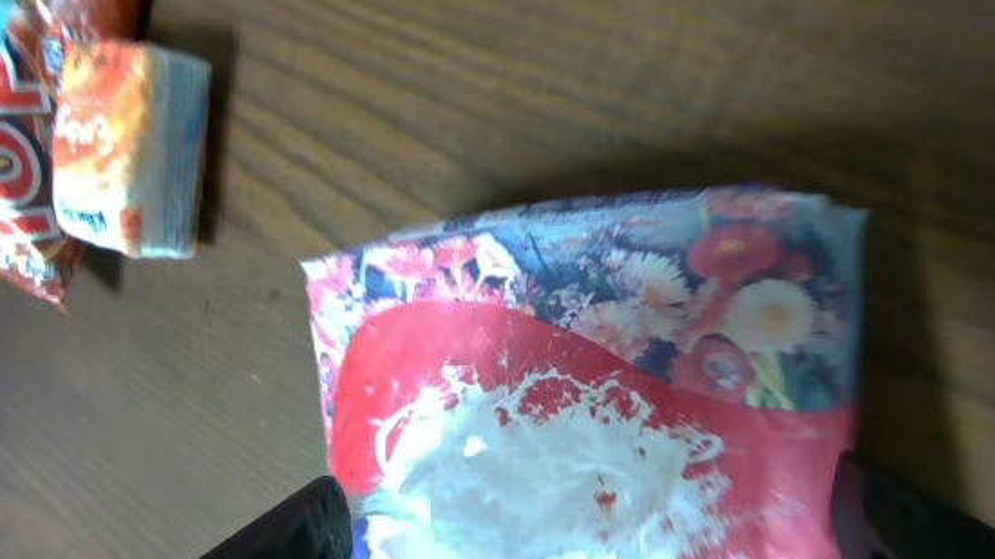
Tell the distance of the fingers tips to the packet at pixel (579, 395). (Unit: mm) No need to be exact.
22 millimeters
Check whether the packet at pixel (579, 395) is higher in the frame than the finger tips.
yes
